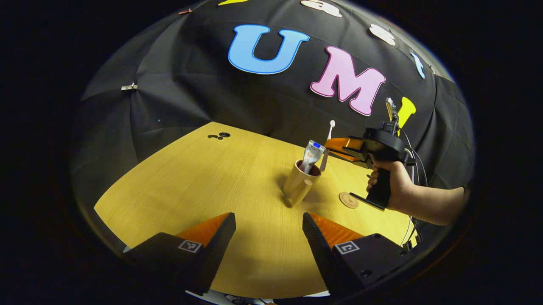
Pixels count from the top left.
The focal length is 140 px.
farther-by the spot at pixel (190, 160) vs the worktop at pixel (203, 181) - 5.2 centimeters
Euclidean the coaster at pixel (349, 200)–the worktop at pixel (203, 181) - 48.1 centimeters
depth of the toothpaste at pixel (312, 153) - 33.6 centimeters
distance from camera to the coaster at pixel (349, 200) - 40.9 centimeters
